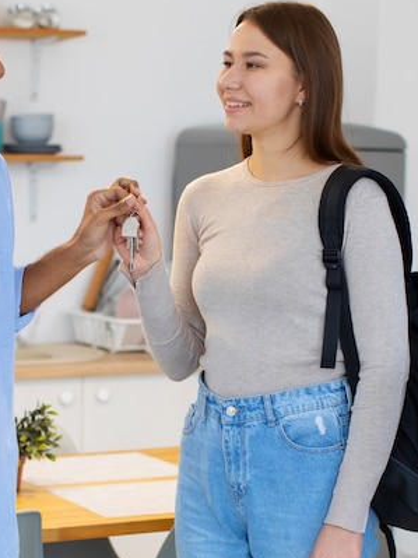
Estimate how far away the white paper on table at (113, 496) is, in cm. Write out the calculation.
Endpoints: (50, 491), (177, 483)
Real size ≈ 28.8 cm
Apparent size = √((177 − 50)² + (491 − 483)²) = 127 px
Focal length ≈ 1400 px
Depth = focal length × real size ÷ apparent size = 1400 × 28.8 ÷ 127 = 317.5 cm
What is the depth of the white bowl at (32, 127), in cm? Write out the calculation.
Endpoints: (10, 130), (53, 130)
Real size ≈ 15.0 cm
Apparent size = 53 − 10 = 43 px
Depth = focal length × real size ÷ apparent size = 1400 × 15.0 ÷ 43 = 488.4 cm
